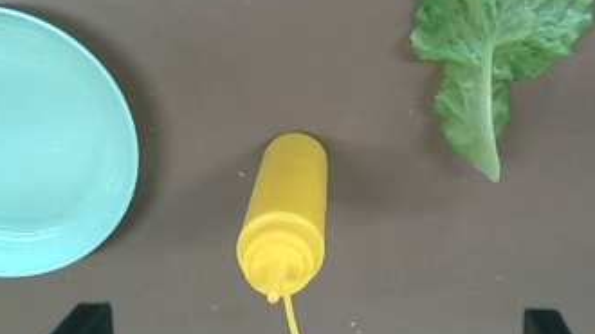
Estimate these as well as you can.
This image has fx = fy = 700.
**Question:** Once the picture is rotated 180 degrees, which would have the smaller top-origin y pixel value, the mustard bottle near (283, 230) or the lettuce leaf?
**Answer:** the mustard bottle

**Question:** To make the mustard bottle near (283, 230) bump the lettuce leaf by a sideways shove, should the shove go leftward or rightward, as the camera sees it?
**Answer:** rightward

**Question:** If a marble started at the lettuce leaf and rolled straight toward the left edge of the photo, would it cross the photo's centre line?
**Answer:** yes

